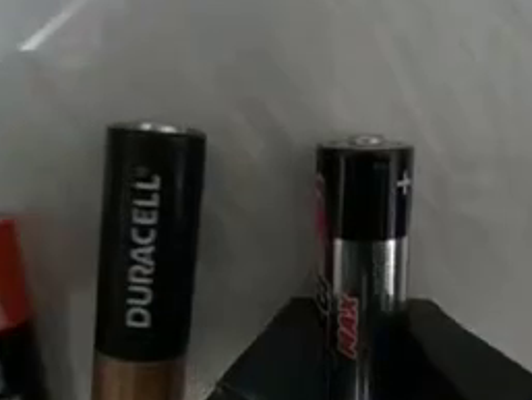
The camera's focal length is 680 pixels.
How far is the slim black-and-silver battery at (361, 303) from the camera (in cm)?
9.6
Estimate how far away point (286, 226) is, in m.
0.109
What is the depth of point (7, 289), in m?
0.096
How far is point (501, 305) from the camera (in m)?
0.115
